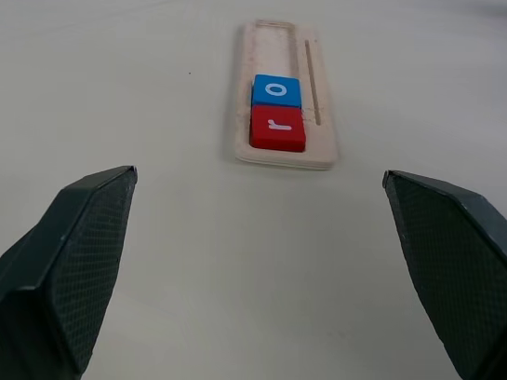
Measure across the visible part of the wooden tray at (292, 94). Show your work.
Real span ≈ 6.5 cm
Endpoints: (236, 90), (329, 97)
Span in pixels = √((329 - 236)² + (97 - 90)²) = 93 px
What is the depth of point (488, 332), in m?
0.062
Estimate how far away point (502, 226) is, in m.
0.066
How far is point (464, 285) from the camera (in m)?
0.068
